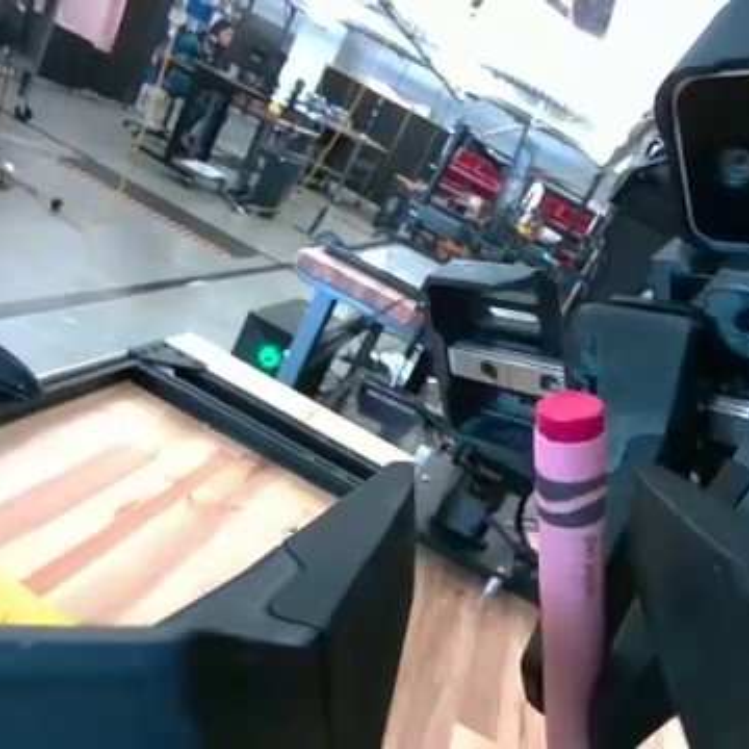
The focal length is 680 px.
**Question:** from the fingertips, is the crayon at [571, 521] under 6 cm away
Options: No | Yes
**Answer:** Yes

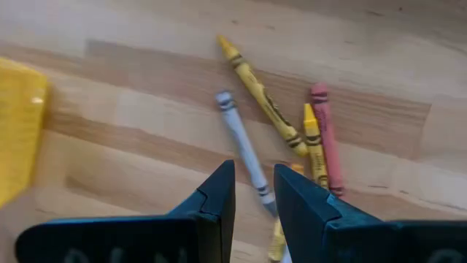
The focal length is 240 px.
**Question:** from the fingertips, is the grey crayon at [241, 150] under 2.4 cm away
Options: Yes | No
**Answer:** No

